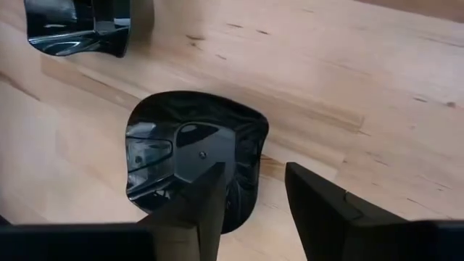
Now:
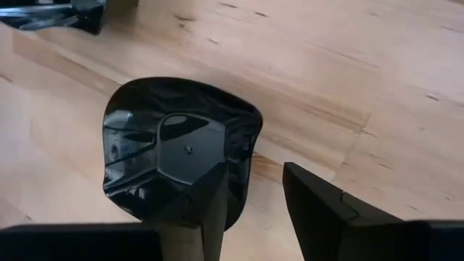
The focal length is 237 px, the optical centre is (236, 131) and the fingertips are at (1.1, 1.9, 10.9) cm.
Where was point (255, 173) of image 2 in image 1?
[265, 175]
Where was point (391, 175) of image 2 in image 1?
[387, 171]
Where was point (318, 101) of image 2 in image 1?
[318, 106]
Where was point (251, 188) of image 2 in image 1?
[261, 189]
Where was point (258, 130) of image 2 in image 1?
[265, 135]
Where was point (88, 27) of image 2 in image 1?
[113, 51]
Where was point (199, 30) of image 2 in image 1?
[209, 48]
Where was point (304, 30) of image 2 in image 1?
[303, 45]
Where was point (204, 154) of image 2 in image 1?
[216, 158]
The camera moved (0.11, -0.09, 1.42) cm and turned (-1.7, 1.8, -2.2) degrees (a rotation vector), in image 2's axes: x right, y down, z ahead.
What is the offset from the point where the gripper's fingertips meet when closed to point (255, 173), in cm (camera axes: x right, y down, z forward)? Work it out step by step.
Match in image 1: (265, 175)
Lens distortion: small
With the camera's turn undone = (265, 175) rotated by (1.7, -1.8, 2.2) degrees = (256, 169)
Shift in y = 169 - 173 = -4 px, too small to triangulate
Estimated depth: about 13.4 cm
Right of the camera = (x - centre x) * depth / focal length = (255 - 236) * 13.4 / 237 = 1.1 cm
Down from the camera = (y - centre y) * depth / focal length = (173 - 131) * 13.4 / 237 = 2.4 cm
From the fingertips = (right, down, depth) - fingertips = (1.1, 2.4, 13.4) - (1.1, 1.9, 10.9) = (0.0, 0.5, 2.5) cm
Between the fingers? no
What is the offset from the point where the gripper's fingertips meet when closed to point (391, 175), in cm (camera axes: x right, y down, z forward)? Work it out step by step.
Match in image 1: (387, 171)
Lens distortion: small
With the camera's turn undone = (387, 171) rotated by (1.7, -1.8, 2.2) degrees = (375, 169)
Shift in x = 375 - 391 = -16 px
Pixels from centre = 375 - 236 = 139 px
Depth = (focal length * move right - pixels from centre * move ahead) / shift = (237 * 0.11 - 139 * 1.42) / (-16) = (26.07 - 197.38) / (-16) = -171.31 / (-16) = 10.7 cm
Right of the camera = (x - centre x) * depth / focal length = (391 - 236) * 10.7 / 237 = 7.0 cm
Down from the camera = (y - centre y) * depth / focal length = (175 - 131) * 10.7 / 237 = 2.0 cm
From the fingertips = (right, down, depth) - fingertips = (7.0, 2.0, 10.7) - (1.1, 1.9, 10.9) = (5.9, 0.1, -0.2) cm
Between the fingers? no
